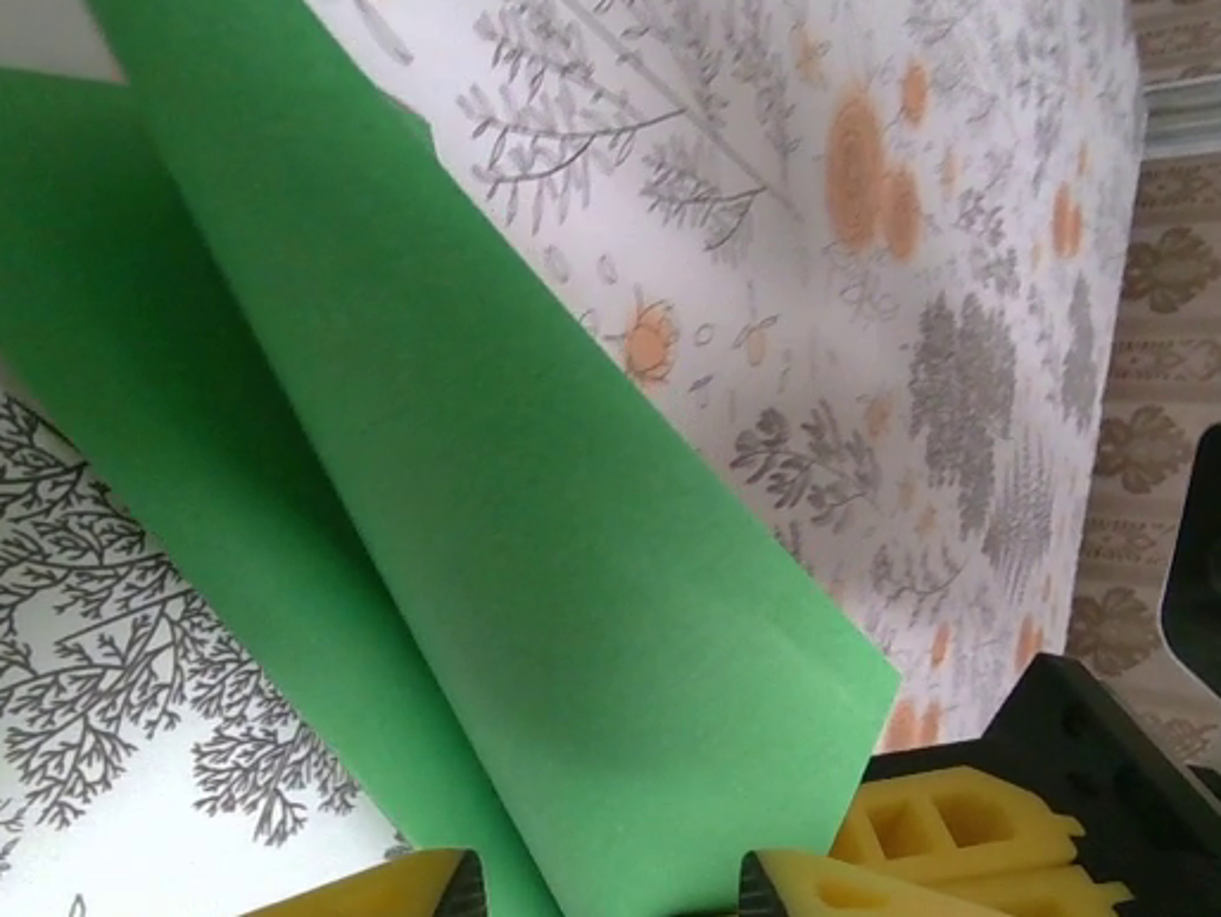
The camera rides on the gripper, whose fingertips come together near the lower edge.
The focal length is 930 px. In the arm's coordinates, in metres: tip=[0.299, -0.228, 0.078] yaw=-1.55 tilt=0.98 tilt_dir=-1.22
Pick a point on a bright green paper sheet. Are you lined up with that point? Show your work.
Bright green paper sheet: pixel (604, 692)
Going straight down, the gripper lands at: (244, 755)
Offset right in the picture ~ 0.014 m
Offset up in the picture ~ 0.016 m
Picture right, in the arm's axes = (cos(yaw), sin(yaw)) = (cos(-1.55), sin(-1.55)) = (0.021, -1.000)
Picture up, in the arm's axes = (-sin(yaw), cos(yaw)) = (1.000, 0.021)
Move = offset right * picture right + offset up * picture up = 0.014 * (0.021, -1.000) + 0.016 * (1.000, 0.021) = (0.016, -0.014) m
Goal = tip + move = (0.299, -0.228) + (0.016, -0.014) = (0.315, -0.242) m
Distance to move = sqrt(0.016**2 + (-0.014)**2) = 0.021 m
Lined up (within 0.02 m)? 0.021 >= 0.02, so no
